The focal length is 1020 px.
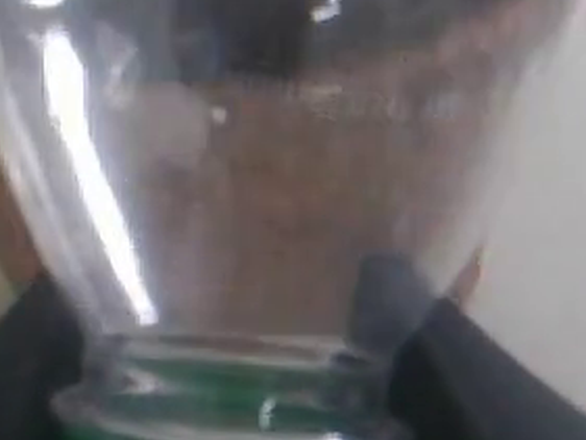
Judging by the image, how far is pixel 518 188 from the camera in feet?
1.738

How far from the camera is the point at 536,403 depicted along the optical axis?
0.299ft

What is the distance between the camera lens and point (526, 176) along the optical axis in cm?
53.5

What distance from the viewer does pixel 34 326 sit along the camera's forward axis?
101 millimetres

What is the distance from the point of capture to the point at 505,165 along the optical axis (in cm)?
53.7

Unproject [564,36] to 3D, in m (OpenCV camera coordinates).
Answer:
(0.154, -0.105, 0.589)

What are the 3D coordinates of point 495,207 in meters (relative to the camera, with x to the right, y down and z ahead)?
(0.099, -0.007, 0.517)

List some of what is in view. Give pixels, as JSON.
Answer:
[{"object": "bottle", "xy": [267, 44]}]

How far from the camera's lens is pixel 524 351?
46.9 cm

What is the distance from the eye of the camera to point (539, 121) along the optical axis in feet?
1.832

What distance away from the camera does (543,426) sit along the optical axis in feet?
0.286
